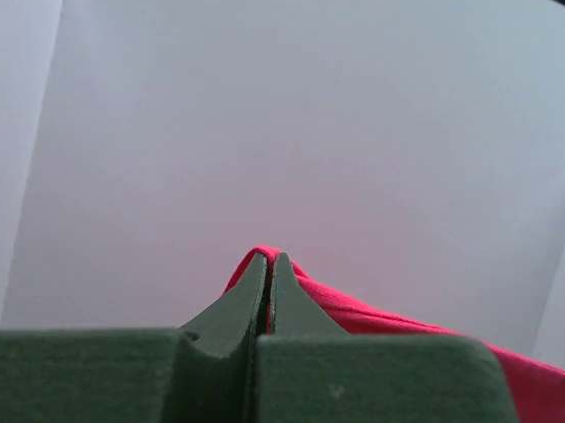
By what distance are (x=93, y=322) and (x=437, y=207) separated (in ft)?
2.47

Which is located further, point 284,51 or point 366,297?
point 366,297

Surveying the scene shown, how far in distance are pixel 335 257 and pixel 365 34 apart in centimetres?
46.0

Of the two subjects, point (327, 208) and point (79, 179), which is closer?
point (79, 179)

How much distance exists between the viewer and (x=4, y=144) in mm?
595

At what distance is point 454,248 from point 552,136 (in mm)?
353

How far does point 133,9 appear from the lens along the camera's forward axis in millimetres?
695

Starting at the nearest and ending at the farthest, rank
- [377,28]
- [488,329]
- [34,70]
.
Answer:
[34,70] → [377,28] → [488,329]

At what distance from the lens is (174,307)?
0.80 meters

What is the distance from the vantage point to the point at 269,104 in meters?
0.77

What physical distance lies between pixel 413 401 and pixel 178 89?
768 millimetres

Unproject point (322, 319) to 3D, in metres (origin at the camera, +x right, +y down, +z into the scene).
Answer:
(0.008, 0.023, 0.085)

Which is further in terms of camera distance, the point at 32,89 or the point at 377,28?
the point at 377,28

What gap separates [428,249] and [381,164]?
9.04 inches

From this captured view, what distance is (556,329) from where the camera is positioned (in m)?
0.96

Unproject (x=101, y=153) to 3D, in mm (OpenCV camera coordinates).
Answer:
(-328, -106, 722)

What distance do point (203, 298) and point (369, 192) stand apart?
0.41 metres

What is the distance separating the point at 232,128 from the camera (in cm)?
76.3

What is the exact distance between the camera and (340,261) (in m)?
0.85

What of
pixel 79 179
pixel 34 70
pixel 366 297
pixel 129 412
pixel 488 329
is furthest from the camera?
pixel 488 329

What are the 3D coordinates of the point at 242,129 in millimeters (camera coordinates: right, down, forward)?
(-76, -158, 767)

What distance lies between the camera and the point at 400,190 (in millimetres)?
856

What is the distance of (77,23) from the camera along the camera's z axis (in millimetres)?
681
